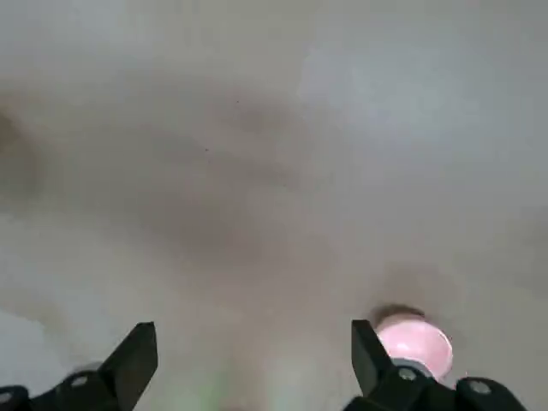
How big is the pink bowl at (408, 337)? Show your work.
Physical span ≈ 11.8 cm
Edges: (380, 324), (451, 359)
Apparent span = √((451 - 380)² + (359 - 324)²) = 79 px
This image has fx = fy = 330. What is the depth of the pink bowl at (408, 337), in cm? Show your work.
Depth = focal length × physical span / apparent span = 330 × 11.8 / 79 = 49.3 cm
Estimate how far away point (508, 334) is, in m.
0.545
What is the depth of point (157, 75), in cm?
49.0
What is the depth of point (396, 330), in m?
0.549
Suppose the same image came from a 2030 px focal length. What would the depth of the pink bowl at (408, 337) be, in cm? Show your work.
Depth = focal length × physical span / apparent span = 2030 × 11.8 / 79 = 303.2 cm
